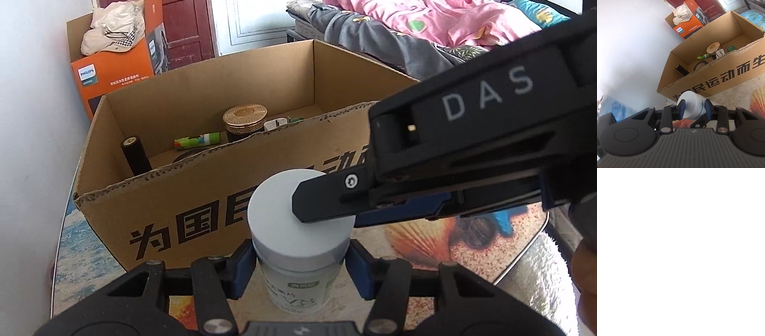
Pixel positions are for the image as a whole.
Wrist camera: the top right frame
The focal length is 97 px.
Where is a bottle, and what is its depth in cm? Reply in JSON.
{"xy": [691, 105], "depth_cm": 14.4}
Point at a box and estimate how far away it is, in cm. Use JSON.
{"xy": [718, 72], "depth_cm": 20.1}
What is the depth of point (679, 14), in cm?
122.9
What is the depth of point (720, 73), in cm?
20.4
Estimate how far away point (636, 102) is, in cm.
77.9
